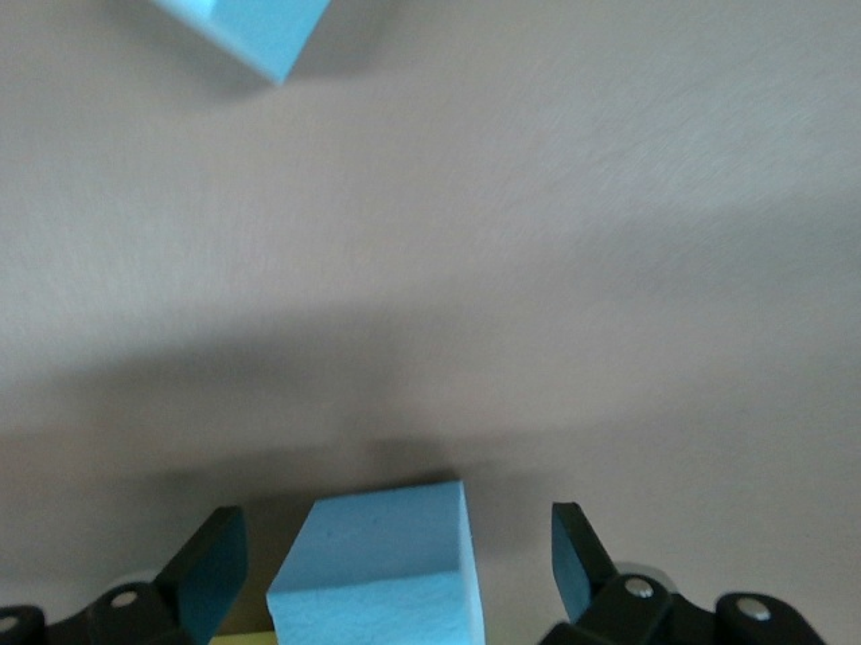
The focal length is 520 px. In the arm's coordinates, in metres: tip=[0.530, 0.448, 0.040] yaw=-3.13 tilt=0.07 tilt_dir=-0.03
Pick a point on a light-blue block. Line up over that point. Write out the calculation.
Light-blue block: at (378, 570)
Where the gripper would land: (411, 467)
Gap right in the picture: about -0.003 m
Gap up in the picture: about -0.007 m
Picture right, in the arm's axes = (cos(yaw), sin(yaw)) = (cos(-3.13), sin(-3.13)) = (-1.000, -0.012)
Picture up, in the arm's axes = (-sin(yaw), cos(yaw)) = (0.012, -1.000)
Move = gap right * picture right + gap up * picture up = -0.003 * (-1.000, -0.012) + (-0.007) * (0.012, -1.000) = (0.003, 0.007) m
Target = tip + move = (0.530, 0.448) + (0.003, 0.007) = (0.533, 0.455) m
Length of the move = sqrt(0.003^2 + 0.007^2) = 0.008 m
Lined up before moving (within 0.02 m)? 0.008 < 0.02, so yes
